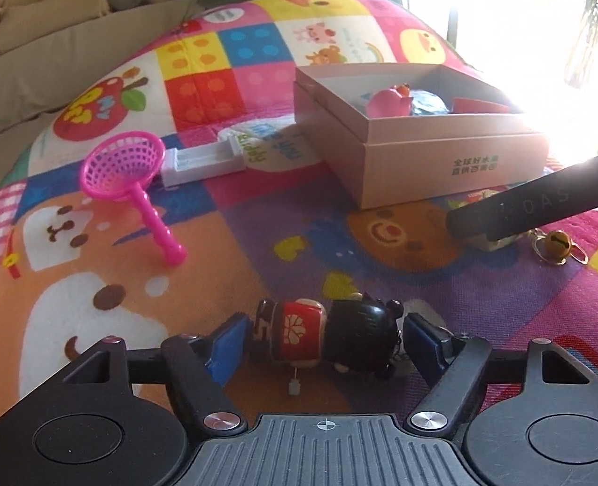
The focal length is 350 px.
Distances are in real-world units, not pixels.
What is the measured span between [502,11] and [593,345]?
2673mm

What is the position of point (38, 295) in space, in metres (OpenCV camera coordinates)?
(-0.180, 0.037, 0.190)

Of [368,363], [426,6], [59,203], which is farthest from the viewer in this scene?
[426,6]

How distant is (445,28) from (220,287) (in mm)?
3114

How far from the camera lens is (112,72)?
0.438m

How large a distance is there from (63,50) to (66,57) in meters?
0.031

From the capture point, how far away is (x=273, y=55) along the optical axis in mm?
480

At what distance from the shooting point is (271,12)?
1.702 ft

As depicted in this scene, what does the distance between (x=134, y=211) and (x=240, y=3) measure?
1.741 feet

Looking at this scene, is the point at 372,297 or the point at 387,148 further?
the point at 387,148

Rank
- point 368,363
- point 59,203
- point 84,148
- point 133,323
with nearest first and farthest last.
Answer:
1. point 368,363
2. point 133,323
3. point 59,203
4. point 84,148

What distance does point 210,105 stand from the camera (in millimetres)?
428

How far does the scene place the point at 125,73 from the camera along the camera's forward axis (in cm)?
42.0

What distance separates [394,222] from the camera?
0.786 ft

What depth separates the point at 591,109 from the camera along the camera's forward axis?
1216 mm

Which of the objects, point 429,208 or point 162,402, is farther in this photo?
point 429,208

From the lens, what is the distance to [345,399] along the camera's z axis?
14.1 cm

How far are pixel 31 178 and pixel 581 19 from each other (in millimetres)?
2134

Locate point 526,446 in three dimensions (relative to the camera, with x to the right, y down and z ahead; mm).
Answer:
(40, 38, 45)

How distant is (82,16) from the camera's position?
0.825 metres

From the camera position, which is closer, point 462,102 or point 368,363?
point 368,363

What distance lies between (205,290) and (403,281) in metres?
0.115

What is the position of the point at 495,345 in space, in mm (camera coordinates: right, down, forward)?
(100, 53, 154)
